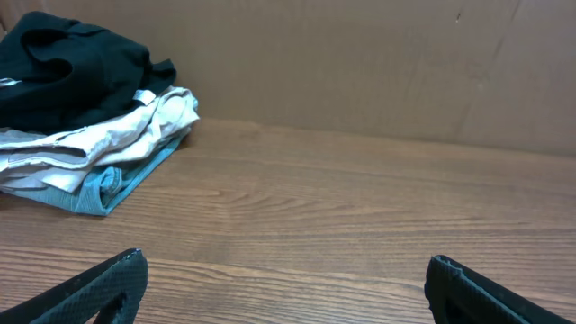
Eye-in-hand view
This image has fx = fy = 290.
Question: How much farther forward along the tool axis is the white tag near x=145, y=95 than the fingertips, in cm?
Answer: About 34.9 centimeters.

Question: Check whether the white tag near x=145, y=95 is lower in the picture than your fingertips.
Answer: No.

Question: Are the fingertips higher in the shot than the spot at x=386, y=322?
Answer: Yes.

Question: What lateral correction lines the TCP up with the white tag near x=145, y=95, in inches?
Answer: It's 8.2 inches to the left.

